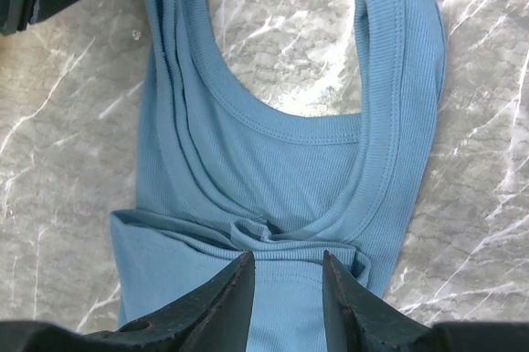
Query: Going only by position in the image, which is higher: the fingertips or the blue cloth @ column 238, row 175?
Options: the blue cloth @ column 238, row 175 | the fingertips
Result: the blue cloth @ column 238, row 175
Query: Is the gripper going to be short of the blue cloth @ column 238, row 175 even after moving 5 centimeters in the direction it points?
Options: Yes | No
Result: Yes
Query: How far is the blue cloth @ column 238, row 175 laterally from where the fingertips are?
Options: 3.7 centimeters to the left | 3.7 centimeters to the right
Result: 3.7 centimeters to the left
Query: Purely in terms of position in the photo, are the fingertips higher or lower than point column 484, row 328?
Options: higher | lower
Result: higher
